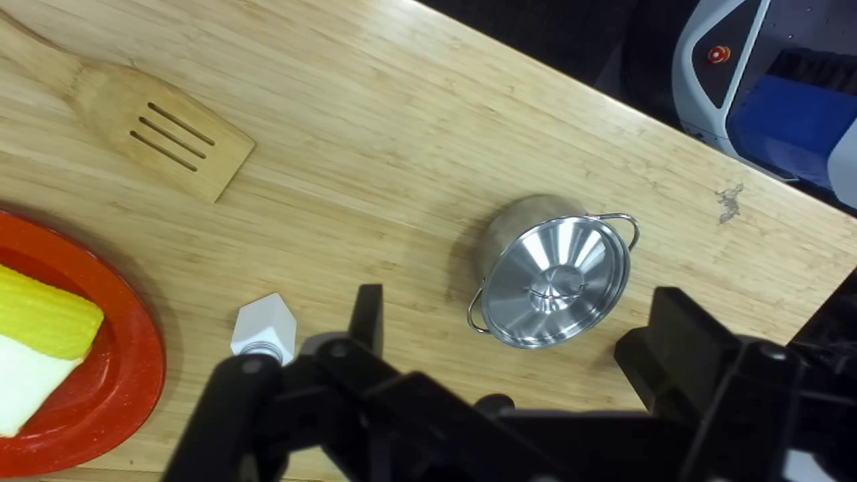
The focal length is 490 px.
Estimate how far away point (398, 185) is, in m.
0.384
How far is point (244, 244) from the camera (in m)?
0.382
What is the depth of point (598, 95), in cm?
38.0
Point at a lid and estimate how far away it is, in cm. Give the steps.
Pixel: (519, 311)
Opposite edges: (483, 317), (625, 245)
Apparent size = √((625 − 483)² + (317 − 245)²) = 159 px
Real size ≈ 12.4 cm
Depth = focal length × real size / apparent size = 490 × 12.4 / 159 = 38.2 cm
